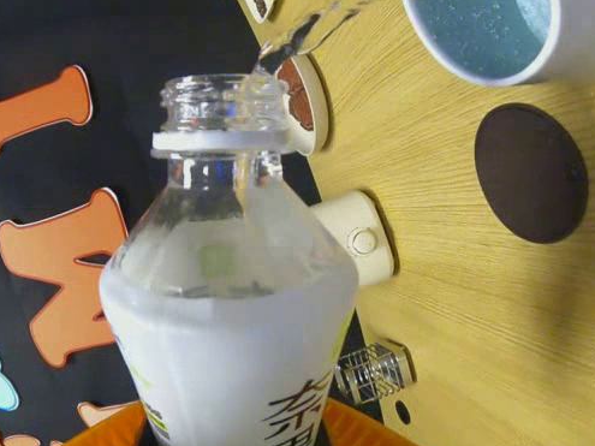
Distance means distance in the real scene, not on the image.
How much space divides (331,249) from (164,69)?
28.90 inches

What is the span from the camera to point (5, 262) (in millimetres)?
635

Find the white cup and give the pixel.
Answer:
[545, 1]

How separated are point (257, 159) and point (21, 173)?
783 millimetres

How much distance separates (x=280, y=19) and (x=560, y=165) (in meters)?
0.459

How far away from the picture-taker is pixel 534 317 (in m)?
0.232

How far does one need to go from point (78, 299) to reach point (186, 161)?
724mm

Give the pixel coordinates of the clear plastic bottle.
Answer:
(232, 326)

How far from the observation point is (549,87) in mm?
168

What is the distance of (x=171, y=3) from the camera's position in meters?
0.677

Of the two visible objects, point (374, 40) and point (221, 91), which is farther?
point (374, 40)

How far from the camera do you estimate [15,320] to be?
0.648m

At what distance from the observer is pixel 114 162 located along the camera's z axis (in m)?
0.669

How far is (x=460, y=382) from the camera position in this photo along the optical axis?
346 mm

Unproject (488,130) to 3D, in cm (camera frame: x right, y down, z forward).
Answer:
(12.5, -6.8, 22.7)

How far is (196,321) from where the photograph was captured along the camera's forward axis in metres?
0.069

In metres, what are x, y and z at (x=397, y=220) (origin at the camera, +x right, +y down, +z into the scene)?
(0.104, -0.003, 0.401)

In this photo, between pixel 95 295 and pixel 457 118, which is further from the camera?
pixel 95 295

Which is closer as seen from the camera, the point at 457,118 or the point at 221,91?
the point at 221,91
